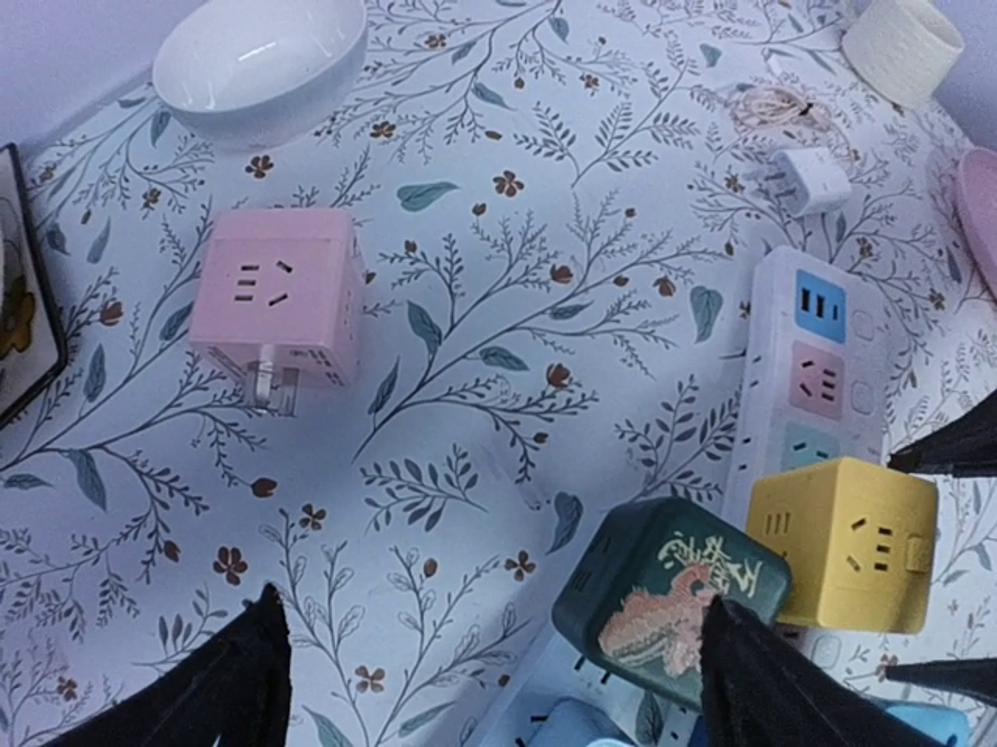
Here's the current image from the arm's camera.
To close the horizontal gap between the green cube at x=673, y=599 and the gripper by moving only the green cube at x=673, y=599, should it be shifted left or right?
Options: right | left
left
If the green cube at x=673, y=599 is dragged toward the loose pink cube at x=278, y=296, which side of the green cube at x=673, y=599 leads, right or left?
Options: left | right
left
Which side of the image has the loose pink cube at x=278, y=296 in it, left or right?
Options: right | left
left
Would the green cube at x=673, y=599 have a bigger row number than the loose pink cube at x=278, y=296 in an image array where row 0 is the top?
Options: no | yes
yes
